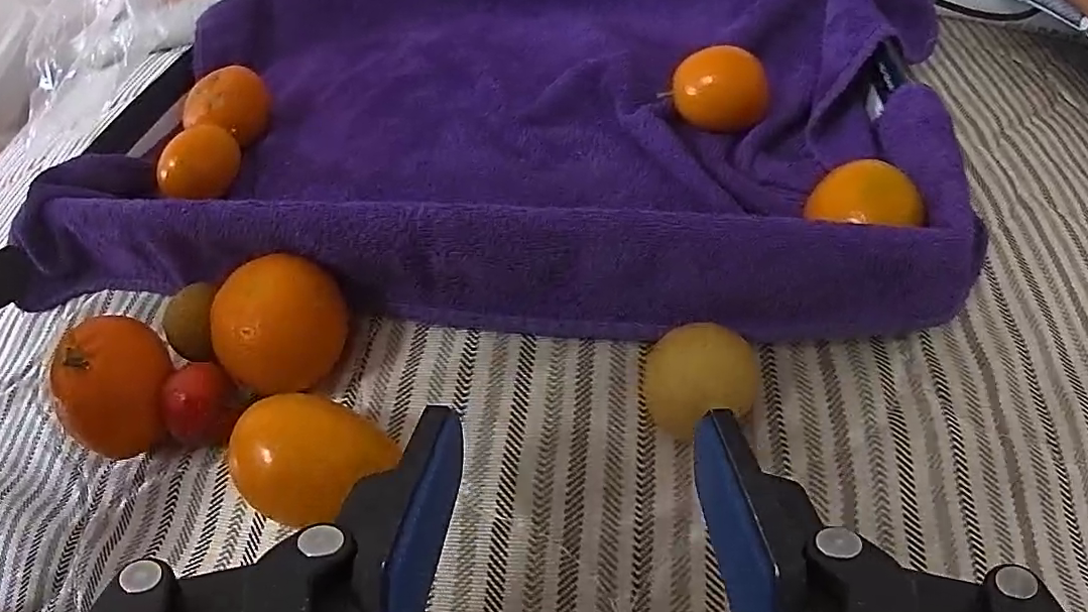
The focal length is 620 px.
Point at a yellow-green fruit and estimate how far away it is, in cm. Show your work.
Location: (701, 368)
Opposite edges: (646, 402), (754, 350)
Size in pixels = sqrt((754 - 646)^2 + (402 - 350)^2) = 120 px
True size ≈ 2.7 cm
Depth = focal length * true size / size in pixels = 620 * 2.7 / 120 = 13.9 cm
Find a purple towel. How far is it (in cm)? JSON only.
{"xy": [476, 149], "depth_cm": 21.8}
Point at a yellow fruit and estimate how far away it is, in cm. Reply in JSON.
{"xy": [297, 450], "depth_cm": 12.1}
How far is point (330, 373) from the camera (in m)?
0.165
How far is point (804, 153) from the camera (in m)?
0.198
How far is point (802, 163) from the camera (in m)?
0.195
